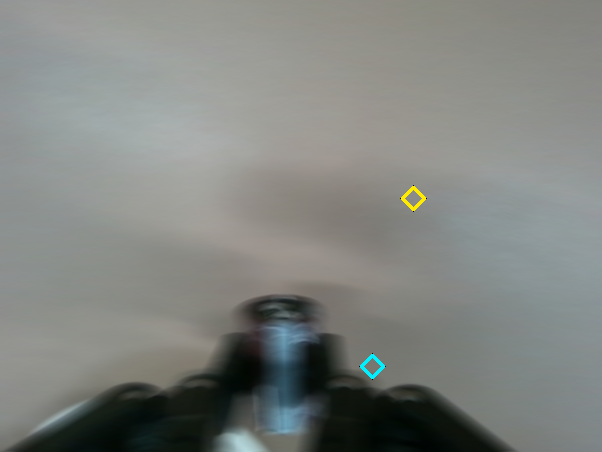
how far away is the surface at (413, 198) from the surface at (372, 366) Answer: That's roughly 96 millimeters.
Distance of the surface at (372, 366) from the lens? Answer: I'd say 204 millimeters.
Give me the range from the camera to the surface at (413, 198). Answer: Roughly 189 millimeters from the viewpoint.
